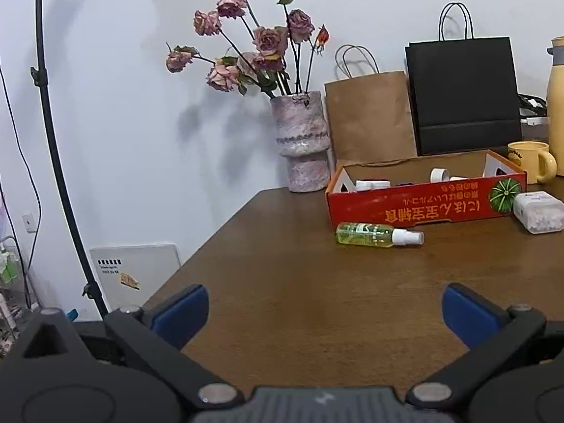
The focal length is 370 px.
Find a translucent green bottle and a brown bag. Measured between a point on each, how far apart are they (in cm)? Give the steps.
Translucent green bottle: at (381, 236), depth ~ 51.5 cm
Brown bag: at (371, 125), depth ~ 88.9 cm
Difference in the image plane ~ 23.4 cm
Depth difference = 88.9 - 51.5 = 37.4 cm
Total distance = sqrt(difference in the image plane**2 + depth difference**2) = sqrt(23.4**2 + 37.4**2) = 44.1 cm
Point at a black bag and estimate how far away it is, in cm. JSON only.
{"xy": [464, 82], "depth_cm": 79.0}
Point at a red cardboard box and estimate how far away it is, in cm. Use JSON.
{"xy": [491, 186], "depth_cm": 54.4}
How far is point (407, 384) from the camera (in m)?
0.263
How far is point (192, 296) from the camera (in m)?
0.123
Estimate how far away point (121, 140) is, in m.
1.068
